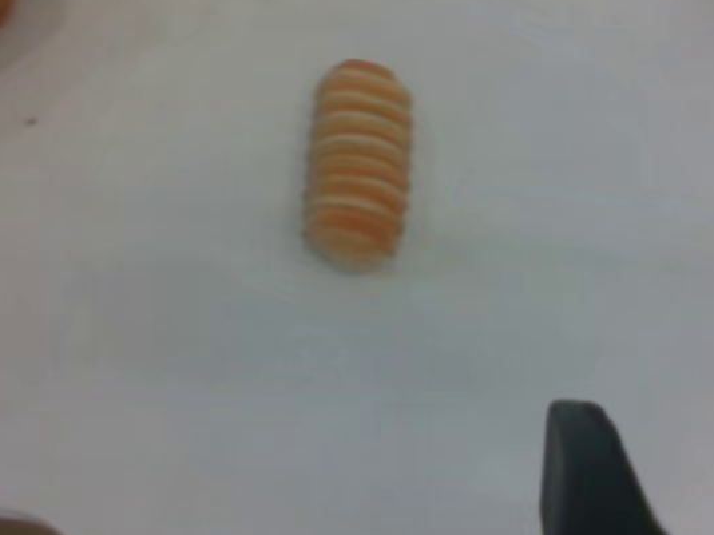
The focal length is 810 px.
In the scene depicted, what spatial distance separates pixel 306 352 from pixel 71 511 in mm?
141

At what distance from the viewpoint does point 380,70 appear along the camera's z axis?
521 mm

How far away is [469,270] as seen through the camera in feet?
1.600

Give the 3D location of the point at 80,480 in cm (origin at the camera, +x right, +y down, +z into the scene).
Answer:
(-13.7, 10.6, 41.2)

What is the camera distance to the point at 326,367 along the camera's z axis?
0.450 m

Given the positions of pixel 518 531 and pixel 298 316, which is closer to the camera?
pixel 518 531

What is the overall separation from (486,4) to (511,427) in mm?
325

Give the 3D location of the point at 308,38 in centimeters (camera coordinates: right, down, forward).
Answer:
(-3.4, -16.2, 57.4)

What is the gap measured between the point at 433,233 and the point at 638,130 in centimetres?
16.9

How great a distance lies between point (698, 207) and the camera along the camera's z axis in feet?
1.716

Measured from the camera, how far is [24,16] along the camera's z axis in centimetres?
56.4

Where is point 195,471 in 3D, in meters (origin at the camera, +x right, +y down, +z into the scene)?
(-0.082, 0.103, 0.418)

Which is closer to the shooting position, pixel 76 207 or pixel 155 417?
pixel 155 417

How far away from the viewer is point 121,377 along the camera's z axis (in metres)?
0.440

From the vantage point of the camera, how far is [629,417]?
44.8 cm

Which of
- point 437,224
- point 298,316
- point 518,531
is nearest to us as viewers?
point 518,531

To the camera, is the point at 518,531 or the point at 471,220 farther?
the point at 471,220

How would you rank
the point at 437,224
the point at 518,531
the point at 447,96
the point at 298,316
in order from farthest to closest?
1. the point at 447,96
2. the point at 437,224
3. the point at 298,316
4. the point at 518,531

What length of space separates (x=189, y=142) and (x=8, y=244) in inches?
4.84

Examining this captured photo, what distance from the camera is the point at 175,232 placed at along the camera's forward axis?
1.599 feet

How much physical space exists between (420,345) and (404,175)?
102 mm

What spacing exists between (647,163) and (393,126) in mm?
177

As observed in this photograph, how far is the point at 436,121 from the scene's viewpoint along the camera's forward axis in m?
0.544
